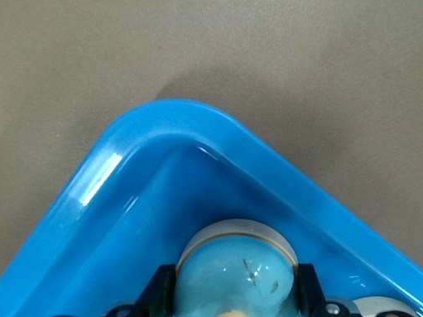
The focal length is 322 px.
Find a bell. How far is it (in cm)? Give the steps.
Location: (238, 279)
Endpoints: (175, 288), (297, 288)
Size in pixels = 297 - 175 = 122 px
True size: about 5.2 cm
Depth = focal length * true size / size in pixels = 322 * 5.2 / 122 = 13.7 cm
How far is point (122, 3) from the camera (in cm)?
13.3
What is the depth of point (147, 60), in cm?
14.0
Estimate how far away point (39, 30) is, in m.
0.135
